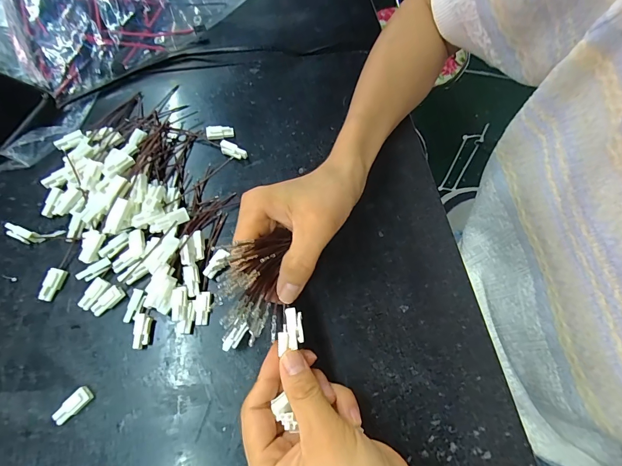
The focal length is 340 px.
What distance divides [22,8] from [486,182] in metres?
0.470

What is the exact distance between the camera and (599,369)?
0.220 m

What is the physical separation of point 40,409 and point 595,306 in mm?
382

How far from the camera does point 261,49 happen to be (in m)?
0.371

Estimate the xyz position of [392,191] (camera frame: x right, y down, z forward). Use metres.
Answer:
(0.075, -0.038, 0.316)

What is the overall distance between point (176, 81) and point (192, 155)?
93 mm

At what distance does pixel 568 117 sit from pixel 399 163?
0.132 metres

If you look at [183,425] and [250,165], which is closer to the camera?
[183,425]

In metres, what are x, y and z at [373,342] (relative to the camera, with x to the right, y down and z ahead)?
(0.048, 0.084, 0.266)

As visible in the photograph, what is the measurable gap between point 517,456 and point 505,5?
326 mm

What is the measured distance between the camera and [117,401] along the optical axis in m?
0.246

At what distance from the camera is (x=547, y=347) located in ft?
0.878

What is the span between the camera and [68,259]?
28.4cm

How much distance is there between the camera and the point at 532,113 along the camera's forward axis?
0.848 ft

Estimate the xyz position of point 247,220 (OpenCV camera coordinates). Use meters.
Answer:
(-0.041, -0.008, 0.227)

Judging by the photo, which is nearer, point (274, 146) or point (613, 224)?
point (613, 224)

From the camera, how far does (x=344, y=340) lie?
0.266 metres

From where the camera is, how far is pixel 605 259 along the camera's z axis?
0.211 meters

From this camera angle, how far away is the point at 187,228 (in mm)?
283

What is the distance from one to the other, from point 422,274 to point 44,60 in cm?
40.4

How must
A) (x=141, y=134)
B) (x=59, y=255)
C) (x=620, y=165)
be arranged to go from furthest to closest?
(x=141, y=134)
(x=59, y=255)
(x=620, y=165)

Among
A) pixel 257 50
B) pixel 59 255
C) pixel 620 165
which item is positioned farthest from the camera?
pixel 257 50

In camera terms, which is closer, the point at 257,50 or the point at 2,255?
the point at 2,255
